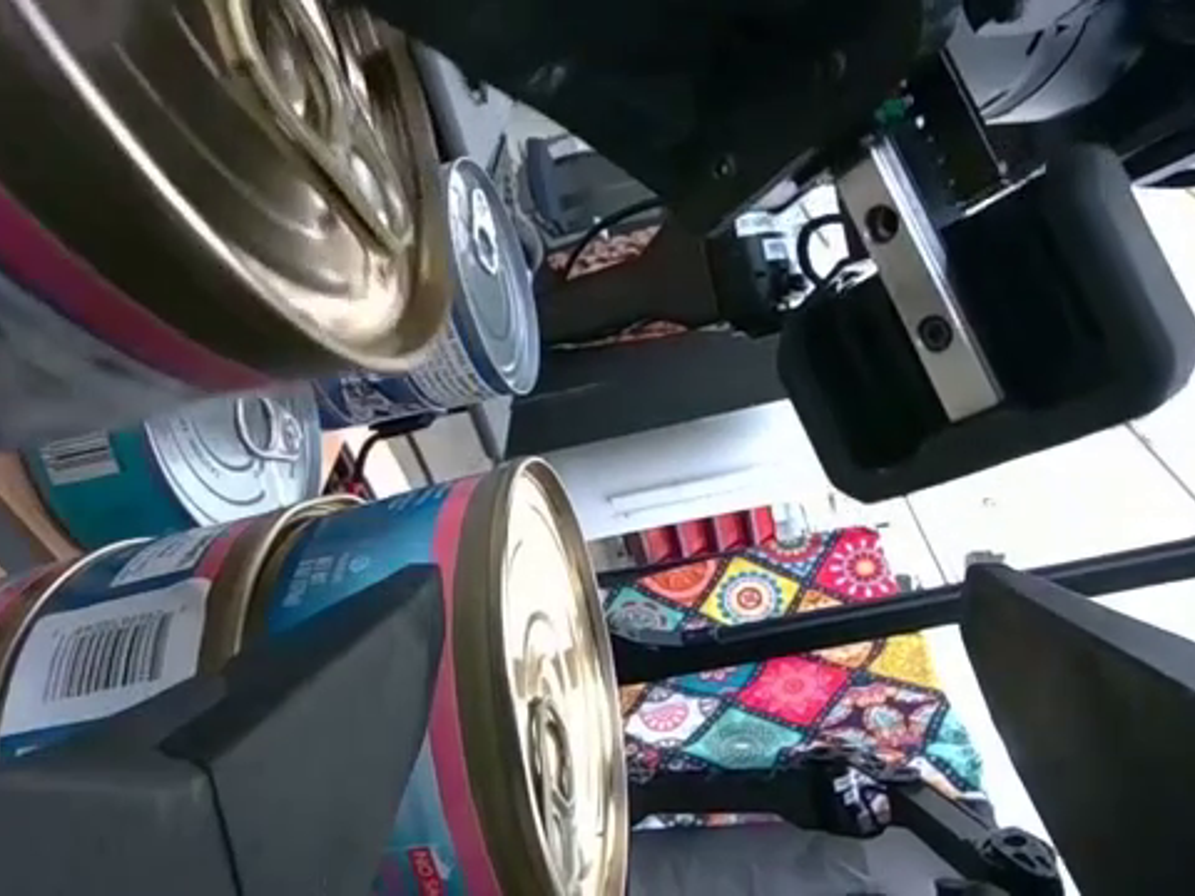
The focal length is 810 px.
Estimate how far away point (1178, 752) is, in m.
0.069
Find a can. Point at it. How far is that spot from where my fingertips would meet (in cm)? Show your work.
Where the fingertips would meet: pixel (709, 597), depth ≈ 11.0 cm
Can: pixel (215, 464), depth ≈ 20.7 cm
Ahead = object depth − fingertip depth = 20.7 − 11.0 = 9.7 cm
Right of the fingertips ≈ -11.8 cm
Down from the fingertips ≈ -1.7 cm
Straight-line distance = √(ahead² + right² + down²) = √(9.7² + (-11.8)² + (-1.7)²) = 15.4 cm
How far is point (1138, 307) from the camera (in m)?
0.120
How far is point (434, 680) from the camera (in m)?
0.100
